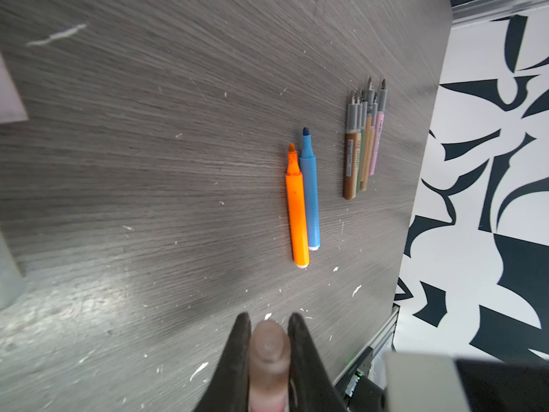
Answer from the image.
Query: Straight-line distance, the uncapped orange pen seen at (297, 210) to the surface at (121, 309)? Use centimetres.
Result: 15.0 centimetres
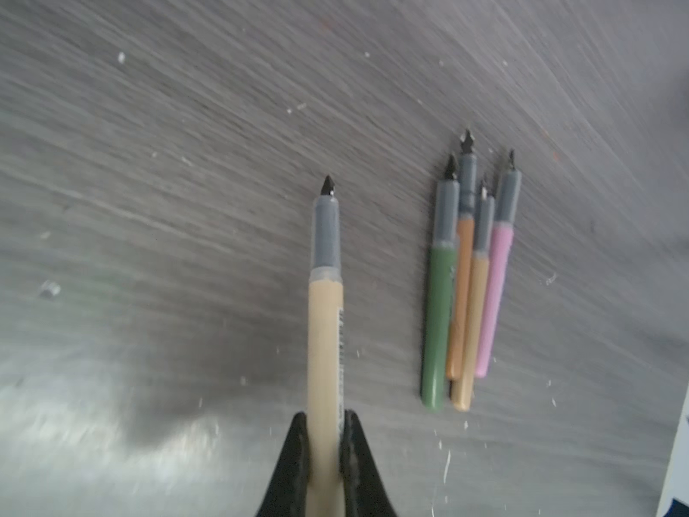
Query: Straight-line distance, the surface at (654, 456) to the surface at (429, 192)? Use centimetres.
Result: 41.3 centimetres
